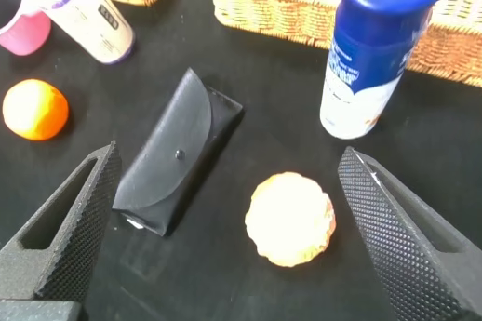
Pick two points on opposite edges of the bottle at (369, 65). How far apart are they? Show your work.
True size ~ 4.5 cm
Endpoints: (328, 58), (403, 72)
Size in pixels = sqrt((403 - 328)**2 + (72 - 58)**2) = 76 px
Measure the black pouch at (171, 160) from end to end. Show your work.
True size ~ 17.1 cm
Endpoints: (133, 222), (215, 91)
Size in pixels = sqrt((215 - 133)**2 + (222 - 91)**2) = 155 px
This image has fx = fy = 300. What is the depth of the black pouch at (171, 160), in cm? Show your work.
Distance = focal length * true size / size in pixels = 300 * 17.1 / 155 = 33.1 cm
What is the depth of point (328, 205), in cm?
24.6
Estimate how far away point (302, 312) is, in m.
0.259
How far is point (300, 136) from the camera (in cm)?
29.9
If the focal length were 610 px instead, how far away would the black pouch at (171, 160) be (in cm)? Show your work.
Distance = focal length * true size / size in pixels = 610 * 17.1 / 155 = 67.3 cm
